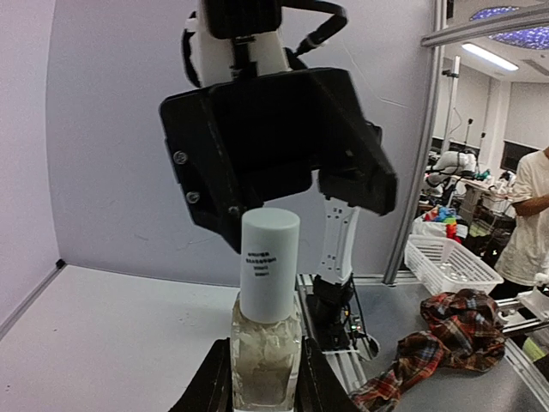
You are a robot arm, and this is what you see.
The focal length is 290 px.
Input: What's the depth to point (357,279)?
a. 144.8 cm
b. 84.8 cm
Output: b.
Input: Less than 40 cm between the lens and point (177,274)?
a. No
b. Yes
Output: a.
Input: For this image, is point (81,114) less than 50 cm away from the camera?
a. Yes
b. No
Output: b.
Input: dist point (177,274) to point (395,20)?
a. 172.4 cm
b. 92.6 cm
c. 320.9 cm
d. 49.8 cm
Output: b.
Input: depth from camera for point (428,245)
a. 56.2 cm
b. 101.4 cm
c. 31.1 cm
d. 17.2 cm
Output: b.
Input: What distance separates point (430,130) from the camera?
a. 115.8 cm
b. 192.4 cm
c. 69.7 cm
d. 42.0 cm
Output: c.
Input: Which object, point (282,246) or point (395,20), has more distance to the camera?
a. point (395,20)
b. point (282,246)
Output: a.
